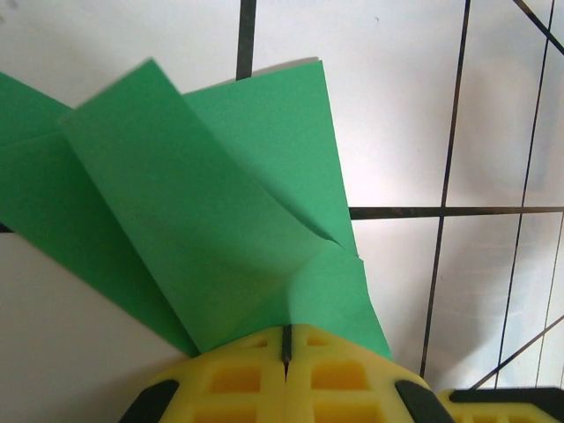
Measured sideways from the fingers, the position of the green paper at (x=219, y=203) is 1.4 cm to the left.
